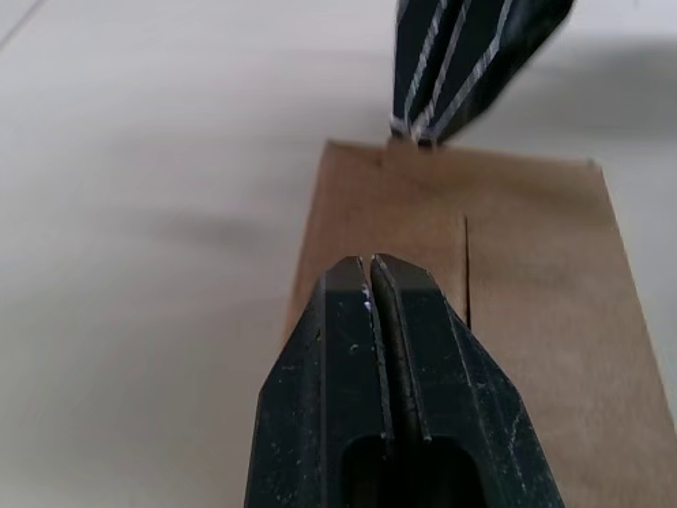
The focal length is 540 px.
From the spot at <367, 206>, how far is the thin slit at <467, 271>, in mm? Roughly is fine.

approx. 25 mm

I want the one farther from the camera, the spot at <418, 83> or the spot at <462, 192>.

the spot at <462, 192>

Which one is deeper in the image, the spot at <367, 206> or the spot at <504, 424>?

the spot at <367, 206>

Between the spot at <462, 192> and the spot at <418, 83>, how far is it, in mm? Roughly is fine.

approx. 33 mm

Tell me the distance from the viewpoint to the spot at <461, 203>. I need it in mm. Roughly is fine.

approx. 118 mm

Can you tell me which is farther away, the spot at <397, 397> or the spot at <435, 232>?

the spot at <435, 232>

